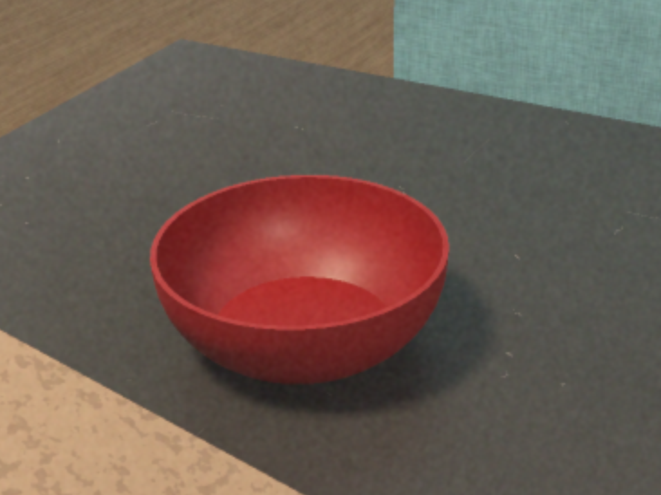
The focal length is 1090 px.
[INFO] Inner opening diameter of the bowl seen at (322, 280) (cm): 9.2 centimetres
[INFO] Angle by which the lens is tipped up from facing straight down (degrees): 59°
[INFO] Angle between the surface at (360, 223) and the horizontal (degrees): 70°
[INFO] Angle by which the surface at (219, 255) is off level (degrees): 58°
